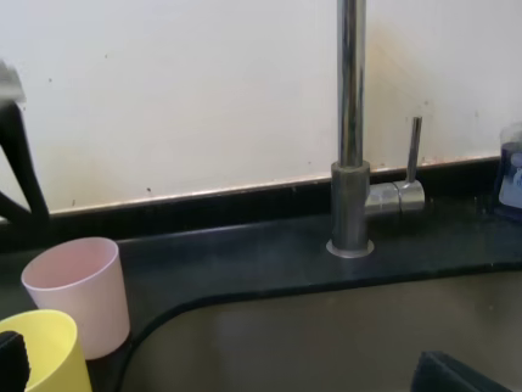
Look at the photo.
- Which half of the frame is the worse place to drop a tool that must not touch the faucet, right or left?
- right
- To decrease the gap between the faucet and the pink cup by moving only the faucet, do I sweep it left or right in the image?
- left
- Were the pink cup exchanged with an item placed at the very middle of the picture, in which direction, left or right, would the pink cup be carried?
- right
